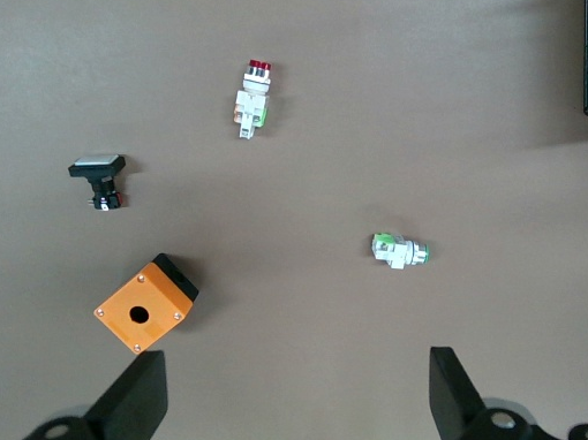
[INFO] gripper advance to level with the orange box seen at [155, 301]: 0.317 meters
